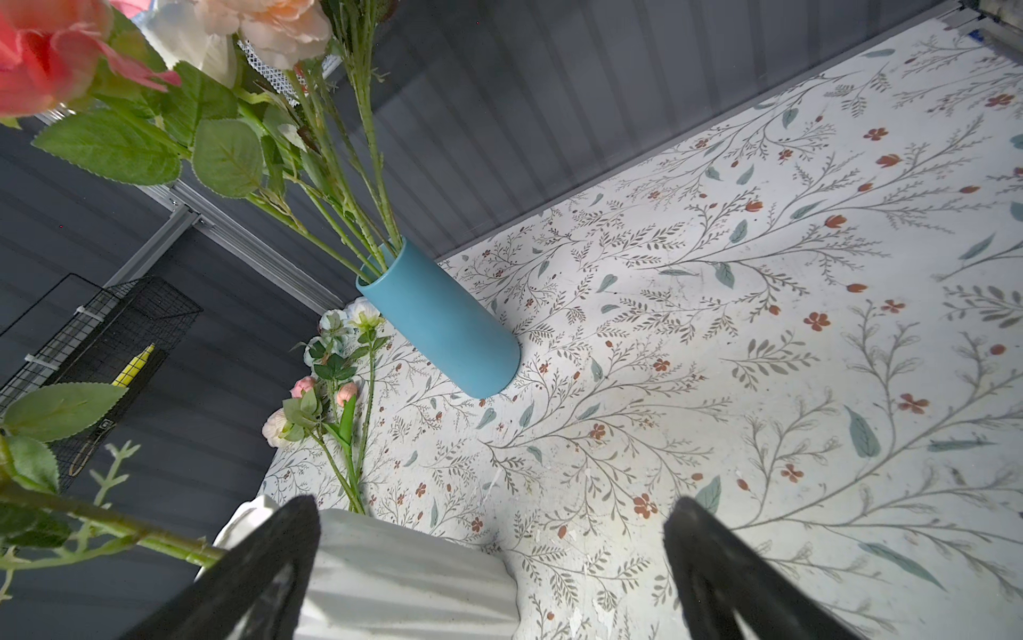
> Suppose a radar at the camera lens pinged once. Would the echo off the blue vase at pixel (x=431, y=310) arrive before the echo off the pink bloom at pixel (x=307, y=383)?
yes
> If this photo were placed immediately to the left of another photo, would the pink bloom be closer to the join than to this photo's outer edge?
no
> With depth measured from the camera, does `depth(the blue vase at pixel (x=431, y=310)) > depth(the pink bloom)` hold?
no
